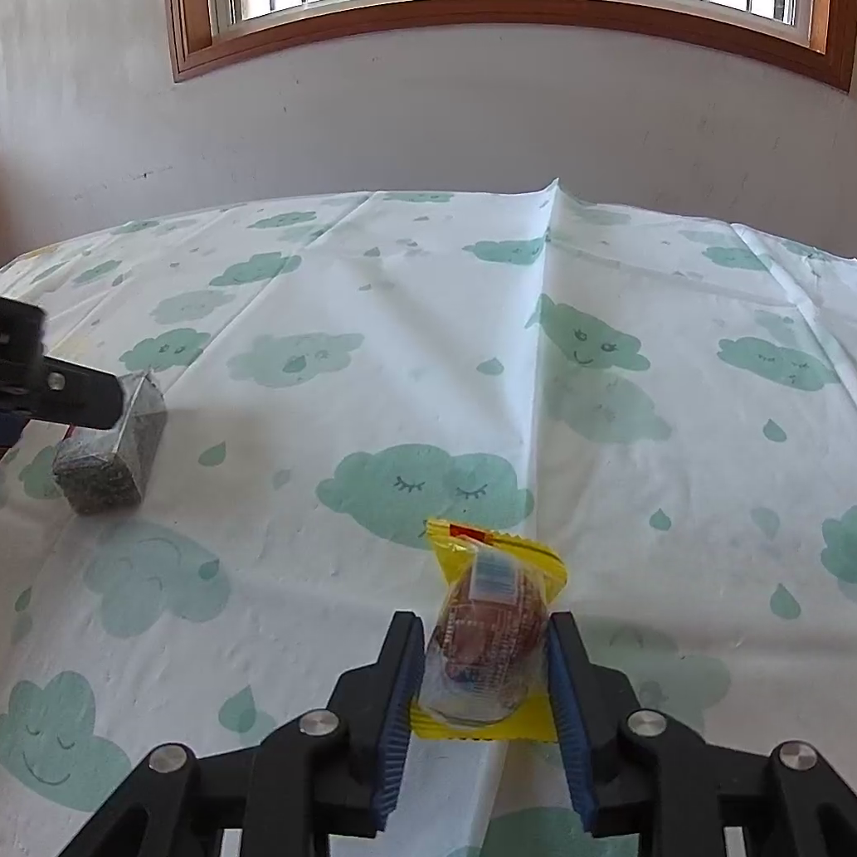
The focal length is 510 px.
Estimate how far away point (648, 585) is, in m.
0.145
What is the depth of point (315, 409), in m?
0.201
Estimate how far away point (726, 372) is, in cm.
21.9
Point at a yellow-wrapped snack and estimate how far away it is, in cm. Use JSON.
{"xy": [482, 690], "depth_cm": 10.4}
